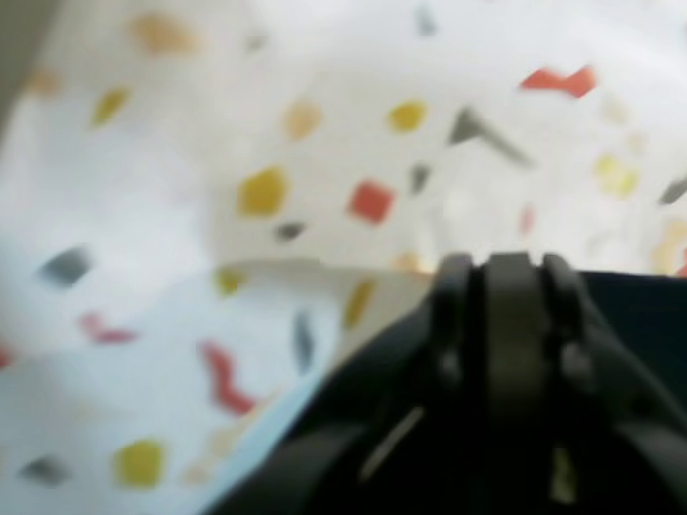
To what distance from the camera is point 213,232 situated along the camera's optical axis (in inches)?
6.98

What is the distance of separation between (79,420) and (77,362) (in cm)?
1.4

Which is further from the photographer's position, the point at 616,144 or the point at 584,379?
the point at 616,144

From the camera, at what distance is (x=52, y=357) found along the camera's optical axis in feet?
0.568

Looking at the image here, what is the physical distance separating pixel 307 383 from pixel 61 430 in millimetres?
56

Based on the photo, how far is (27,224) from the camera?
171 millimetres

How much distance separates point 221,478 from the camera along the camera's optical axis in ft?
0.586

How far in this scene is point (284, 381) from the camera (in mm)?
180

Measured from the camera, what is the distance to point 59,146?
6.79 inches

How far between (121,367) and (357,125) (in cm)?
8.0

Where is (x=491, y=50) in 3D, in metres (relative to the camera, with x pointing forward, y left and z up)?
(0.181, -0.038, 0.052)

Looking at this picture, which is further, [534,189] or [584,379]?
[534,189]

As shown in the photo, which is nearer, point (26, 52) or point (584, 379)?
point (584, 379)

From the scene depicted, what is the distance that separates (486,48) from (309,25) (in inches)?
1.71

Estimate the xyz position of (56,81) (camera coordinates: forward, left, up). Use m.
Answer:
(0.173, 0.059, 0.037)

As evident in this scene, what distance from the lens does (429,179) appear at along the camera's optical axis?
18.1 centimetres

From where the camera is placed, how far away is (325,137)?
17.9 centimetres

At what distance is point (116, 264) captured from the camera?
0.174m

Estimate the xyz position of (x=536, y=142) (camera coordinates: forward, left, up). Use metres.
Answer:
(0.182, -0.051, 0.030)

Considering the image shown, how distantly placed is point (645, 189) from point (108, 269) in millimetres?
136

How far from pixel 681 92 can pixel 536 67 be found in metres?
0.042
